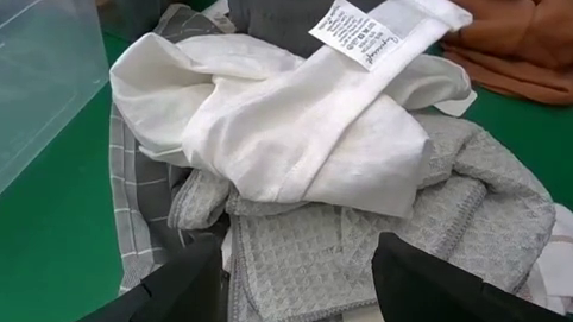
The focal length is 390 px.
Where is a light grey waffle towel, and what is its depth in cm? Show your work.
Location: (479, 223)
Opposite edges: (233, 248), (542, 187)
Size in the image = √((542 − 233)² + (248 − 187)²) = 315 px
True size ≈ 16.3 cm
Distance = focal length × true size ÷ size in the image = 390 × 16.3 ÷ 315 = 20.2 cm
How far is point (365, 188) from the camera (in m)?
0.175
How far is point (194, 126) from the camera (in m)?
0.211
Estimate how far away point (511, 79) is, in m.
0.403
